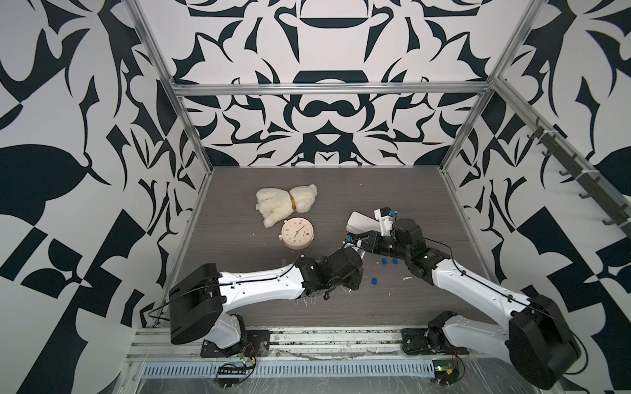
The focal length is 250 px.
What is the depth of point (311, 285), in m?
0.54
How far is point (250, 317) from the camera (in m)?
0.81
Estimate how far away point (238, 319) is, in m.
0.67
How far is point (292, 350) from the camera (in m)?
0.75
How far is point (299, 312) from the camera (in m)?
0.82
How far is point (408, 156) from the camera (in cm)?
124.1
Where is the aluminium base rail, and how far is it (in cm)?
(371, 345), 75.6 cm
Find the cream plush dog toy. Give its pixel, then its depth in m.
(274, 204), 0.964 m
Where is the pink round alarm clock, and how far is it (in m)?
(297, 232), 0.969 m
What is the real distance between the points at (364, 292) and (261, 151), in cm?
77.3
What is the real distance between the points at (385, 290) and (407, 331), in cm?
13.8
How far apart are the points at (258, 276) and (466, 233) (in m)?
0.89
